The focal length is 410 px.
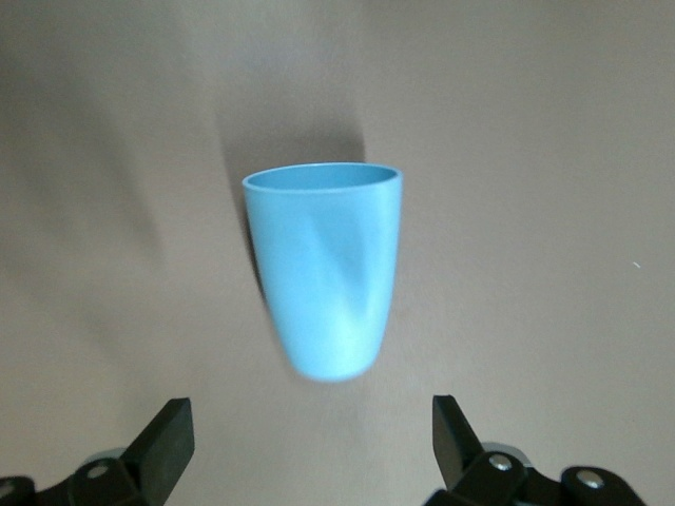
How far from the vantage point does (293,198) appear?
193 mm

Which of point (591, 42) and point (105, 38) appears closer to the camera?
point (105, 38)

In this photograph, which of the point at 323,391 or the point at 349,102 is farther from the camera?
the point at 323,391

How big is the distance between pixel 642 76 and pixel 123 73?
0.992 ft

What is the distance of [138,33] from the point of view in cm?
20.4

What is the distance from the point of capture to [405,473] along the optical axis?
0.309 meters

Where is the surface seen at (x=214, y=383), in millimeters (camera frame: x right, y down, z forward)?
(-81, 83, 263)

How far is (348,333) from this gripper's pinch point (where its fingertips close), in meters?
0.065

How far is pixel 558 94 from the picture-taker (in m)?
0.245

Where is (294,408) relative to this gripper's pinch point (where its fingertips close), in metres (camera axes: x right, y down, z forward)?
(-0.020, 0.045, 0.113)

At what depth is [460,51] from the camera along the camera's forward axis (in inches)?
9.06

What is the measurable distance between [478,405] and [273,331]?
0.164 metres

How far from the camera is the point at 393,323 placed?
10.65 inches

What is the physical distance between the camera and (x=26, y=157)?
210 millimetres

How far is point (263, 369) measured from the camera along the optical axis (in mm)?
265

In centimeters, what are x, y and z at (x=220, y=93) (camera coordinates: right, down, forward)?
(-6.4, -8.6, 21.7)

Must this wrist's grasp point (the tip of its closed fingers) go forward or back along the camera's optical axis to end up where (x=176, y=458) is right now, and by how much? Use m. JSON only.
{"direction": "back", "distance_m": 0.029}

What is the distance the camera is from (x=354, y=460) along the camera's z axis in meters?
0.297

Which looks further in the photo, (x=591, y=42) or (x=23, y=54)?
(x=591, y=42)

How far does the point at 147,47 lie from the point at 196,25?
0.091 feet

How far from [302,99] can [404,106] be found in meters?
0.059

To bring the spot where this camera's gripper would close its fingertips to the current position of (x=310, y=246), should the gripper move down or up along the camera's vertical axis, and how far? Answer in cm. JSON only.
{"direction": "up", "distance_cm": 6.4}

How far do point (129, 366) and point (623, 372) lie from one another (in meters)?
0.360

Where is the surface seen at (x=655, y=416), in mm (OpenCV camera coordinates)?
(261, 135, 335)

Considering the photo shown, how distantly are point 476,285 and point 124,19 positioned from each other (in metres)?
0.253
